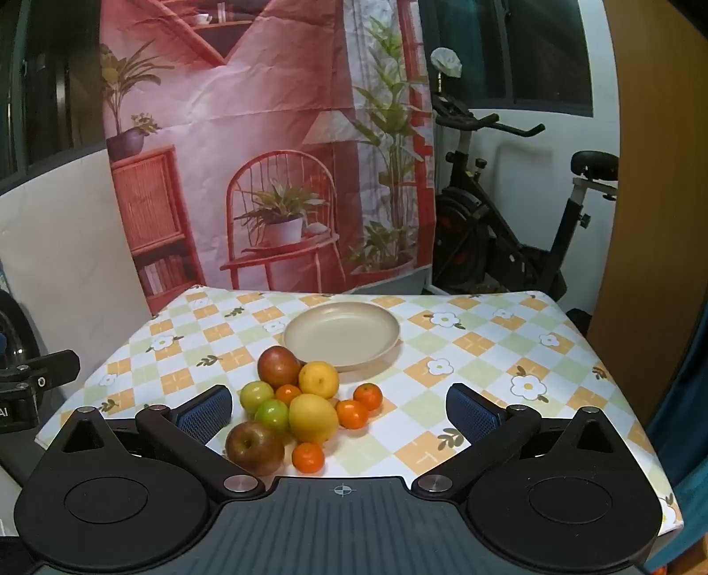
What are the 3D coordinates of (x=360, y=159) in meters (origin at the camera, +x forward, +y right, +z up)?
(1.164, 0.082, 0.565)

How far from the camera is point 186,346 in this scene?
58.8 cm

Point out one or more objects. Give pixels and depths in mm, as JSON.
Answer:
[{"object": "checked tablecloth", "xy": [487, 354], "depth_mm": 490}]

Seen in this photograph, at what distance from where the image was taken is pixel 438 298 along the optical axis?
676mm

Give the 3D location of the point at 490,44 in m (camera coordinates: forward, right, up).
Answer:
(1.232, 0.838, 1.463)

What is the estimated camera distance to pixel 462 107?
125.1cm

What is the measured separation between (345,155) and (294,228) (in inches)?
13.24

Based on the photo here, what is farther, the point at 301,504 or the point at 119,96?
the point at 119,96

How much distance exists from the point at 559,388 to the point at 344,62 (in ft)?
3.94

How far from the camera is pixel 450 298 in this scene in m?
0.67

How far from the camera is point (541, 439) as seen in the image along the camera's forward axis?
76 mm

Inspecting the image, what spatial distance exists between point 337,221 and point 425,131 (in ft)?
1.89

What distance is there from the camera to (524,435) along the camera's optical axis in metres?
0.07

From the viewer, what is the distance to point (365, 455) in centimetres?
35.6

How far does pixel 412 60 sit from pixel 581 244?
3.555ft

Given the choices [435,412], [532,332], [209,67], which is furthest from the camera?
[209,67]

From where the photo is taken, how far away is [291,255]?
118.3 cm

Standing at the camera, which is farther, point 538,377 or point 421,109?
point 421,109
